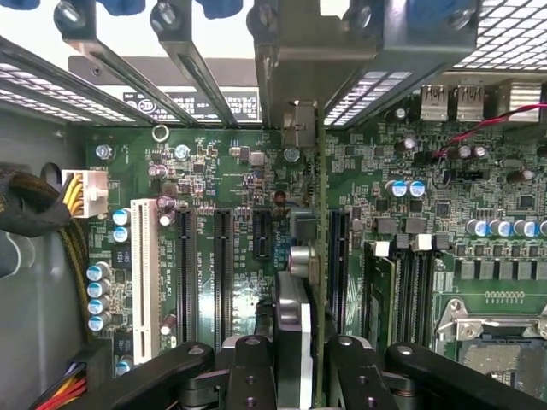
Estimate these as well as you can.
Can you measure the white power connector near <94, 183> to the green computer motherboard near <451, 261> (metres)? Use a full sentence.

A string stretched from the white power connector near <94, 183> to the green computer motherboard near <451, 261> would measure 0.191 metres.

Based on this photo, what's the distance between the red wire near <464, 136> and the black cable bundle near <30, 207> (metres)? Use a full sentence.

The black cable bundle near <30, 207> lies at a distance from the red wire near <464, 136> of about 0.182 metres.

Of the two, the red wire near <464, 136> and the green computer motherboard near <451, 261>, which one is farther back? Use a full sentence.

Of the pair the red wire near <464, 136> and the green computer motherboard near <451, 261>, the one farther out is the green computer motherboard.

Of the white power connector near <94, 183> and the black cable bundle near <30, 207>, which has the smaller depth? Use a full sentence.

Looking at the white power connector near <94, 183> and the black cable bundle near <30, 207>, what sits nearer the lens is the black cable bundle.

